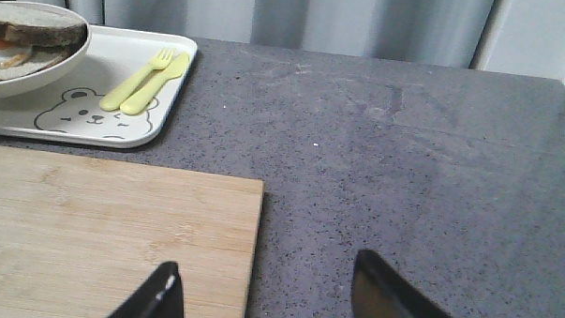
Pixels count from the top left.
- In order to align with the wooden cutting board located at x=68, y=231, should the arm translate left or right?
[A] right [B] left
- B
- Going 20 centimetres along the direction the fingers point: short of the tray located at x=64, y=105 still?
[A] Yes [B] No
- A
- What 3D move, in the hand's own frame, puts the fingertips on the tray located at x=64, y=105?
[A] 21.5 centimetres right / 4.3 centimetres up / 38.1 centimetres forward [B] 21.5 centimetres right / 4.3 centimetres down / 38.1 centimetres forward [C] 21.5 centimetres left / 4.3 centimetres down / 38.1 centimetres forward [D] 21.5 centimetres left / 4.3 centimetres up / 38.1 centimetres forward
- C
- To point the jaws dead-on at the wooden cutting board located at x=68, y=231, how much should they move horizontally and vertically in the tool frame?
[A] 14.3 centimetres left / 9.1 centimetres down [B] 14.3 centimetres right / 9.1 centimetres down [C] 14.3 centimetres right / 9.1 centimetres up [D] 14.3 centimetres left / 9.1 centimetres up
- A
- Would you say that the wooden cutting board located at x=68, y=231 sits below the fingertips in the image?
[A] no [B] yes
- A
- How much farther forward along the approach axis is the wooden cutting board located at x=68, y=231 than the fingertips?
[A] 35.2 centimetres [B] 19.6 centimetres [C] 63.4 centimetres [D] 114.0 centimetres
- B
